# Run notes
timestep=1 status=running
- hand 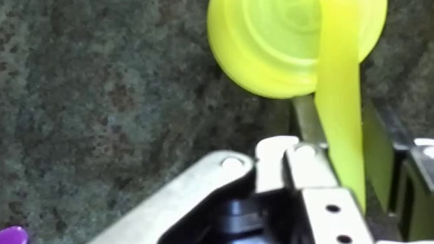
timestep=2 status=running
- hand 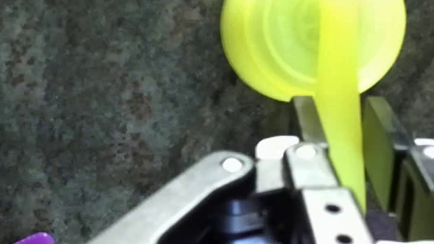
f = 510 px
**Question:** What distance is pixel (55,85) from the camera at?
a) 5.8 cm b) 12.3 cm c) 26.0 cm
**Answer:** c) 26.0 cm

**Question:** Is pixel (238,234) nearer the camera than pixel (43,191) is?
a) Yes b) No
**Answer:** a) Yes

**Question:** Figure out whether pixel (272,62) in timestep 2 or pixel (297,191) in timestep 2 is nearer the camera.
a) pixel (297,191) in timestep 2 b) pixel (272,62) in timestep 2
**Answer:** a) pixel (297,191) in timestep 2

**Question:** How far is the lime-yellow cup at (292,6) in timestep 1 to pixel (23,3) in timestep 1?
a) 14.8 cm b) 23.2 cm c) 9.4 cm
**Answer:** a) 14.8 cm

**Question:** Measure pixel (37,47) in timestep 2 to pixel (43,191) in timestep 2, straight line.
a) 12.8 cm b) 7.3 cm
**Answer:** b) 7.3 cm

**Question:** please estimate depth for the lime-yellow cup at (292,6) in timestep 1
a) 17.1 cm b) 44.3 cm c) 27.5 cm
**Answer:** a) 17.1 cm

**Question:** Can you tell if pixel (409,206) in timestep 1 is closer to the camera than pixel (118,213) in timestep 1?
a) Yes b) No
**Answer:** a) Yes

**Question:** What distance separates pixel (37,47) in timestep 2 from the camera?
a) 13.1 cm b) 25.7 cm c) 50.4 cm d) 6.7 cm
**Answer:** b) 25.7 cm

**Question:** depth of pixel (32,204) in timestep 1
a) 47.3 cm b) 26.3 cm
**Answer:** b) 26.3 cm

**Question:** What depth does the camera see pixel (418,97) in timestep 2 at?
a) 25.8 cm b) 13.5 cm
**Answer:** a) 25.8 cm

